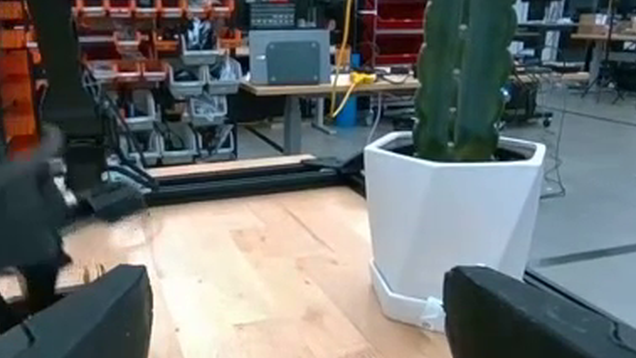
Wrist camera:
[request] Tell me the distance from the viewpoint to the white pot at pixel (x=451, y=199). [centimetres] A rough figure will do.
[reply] about 41 centimetres
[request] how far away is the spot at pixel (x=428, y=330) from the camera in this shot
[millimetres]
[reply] about 453 millimetres
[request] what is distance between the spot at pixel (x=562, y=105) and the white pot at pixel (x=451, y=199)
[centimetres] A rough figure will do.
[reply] about 552 centimetres
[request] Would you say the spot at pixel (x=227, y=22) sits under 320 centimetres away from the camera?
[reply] yep
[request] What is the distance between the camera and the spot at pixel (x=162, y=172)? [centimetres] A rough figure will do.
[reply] about 79 centimetres
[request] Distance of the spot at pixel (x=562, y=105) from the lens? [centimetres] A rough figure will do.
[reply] about 543 centimetres
